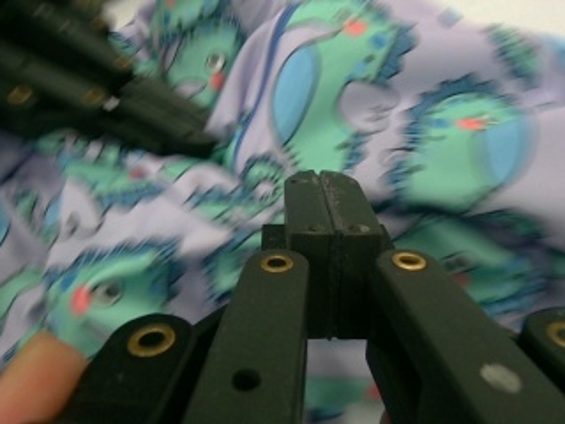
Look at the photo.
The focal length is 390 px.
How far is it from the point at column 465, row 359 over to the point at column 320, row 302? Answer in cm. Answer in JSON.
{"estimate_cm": 3.4}
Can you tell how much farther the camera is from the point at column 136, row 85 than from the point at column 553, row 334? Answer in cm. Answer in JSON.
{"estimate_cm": 11.6}
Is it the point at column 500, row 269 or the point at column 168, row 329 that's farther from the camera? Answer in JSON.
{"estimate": "point at column 500, row 269"}
